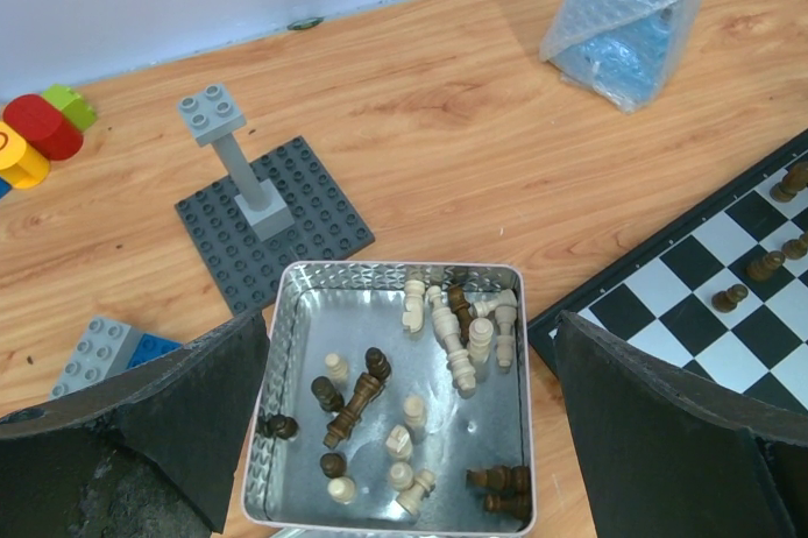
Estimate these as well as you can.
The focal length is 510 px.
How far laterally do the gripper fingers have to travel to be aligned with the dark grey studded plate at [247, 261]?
135 mm left
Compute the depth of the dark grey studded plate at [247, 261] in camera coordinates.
Around 409 mm
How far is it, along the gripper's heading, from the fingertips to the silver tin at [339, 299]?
Around 147 mm
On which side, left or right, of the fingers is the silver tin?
Left
